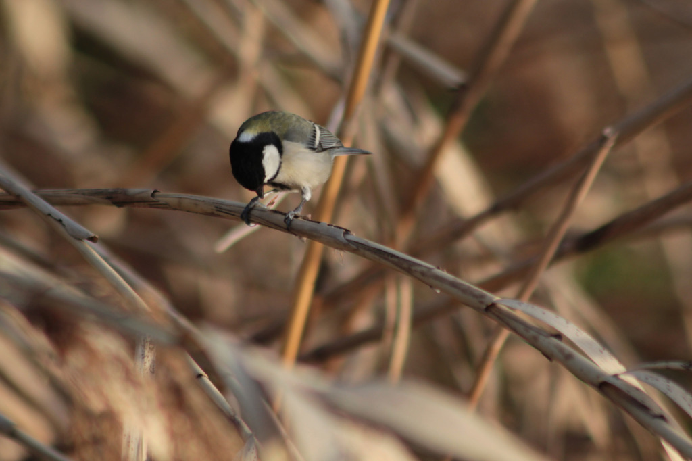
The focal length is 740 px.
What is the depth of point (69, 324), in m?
0.410
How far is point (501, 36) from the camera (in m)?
0.631
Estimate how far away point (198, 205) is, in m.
0.429
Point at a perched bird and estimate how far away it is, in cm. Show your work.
Location: (283, 156)
Endpoints: (230, 163), (369, 152)
Apparent size = √((369 - 230)² + (163 - 152)²) = 139 px
Physical size ≈ 10.5 cm
Distance = focal length × physical size / apparent size = 740 × 10.5 / 139 = 55.9 cm
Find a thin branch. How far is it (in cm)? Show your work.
Location: (543, 261)
Endpoints: (468, 401), (611, 133)
Apparent size = √((611 - 468)² + (401 - 133)²) = 304 px
Physical size ≈ 20.7 cm
Distance = focal length × physical size / apparent size = 740 × 20.7 / 304 = 50.4 cm
